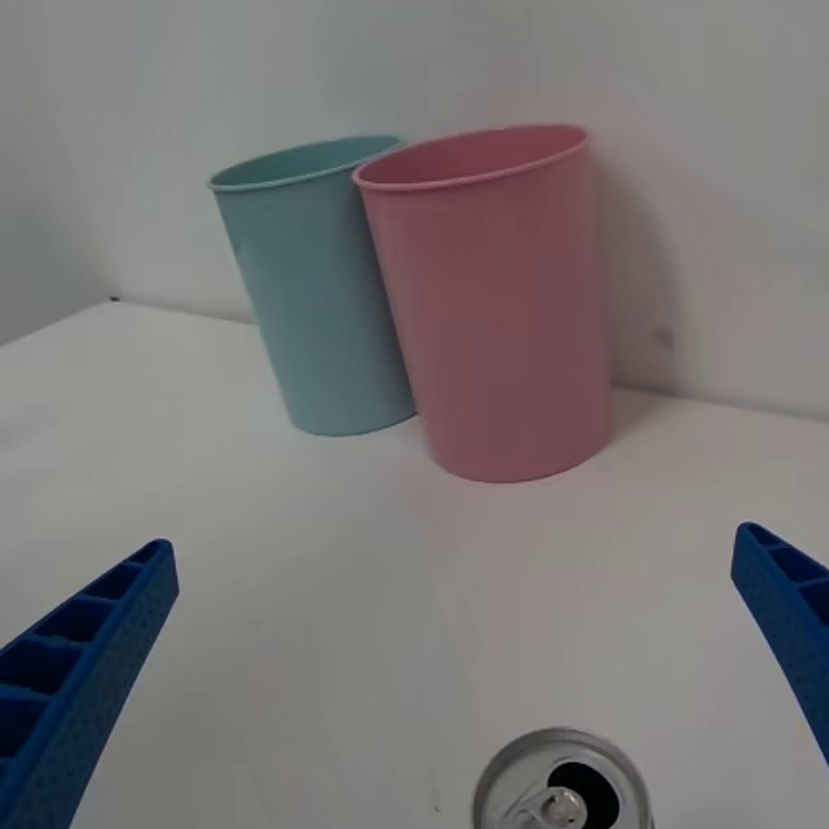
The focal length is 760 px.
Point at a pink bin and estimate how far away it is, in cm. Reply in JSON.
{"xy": [491, 274], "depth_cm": 47.0}
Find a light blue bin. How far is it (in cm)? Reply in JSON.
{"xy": [304, 249], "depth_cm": 56.3}
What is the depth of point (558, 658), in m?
0.388
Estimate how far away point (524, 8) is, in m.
0.541
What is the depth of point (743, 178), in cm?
50.3
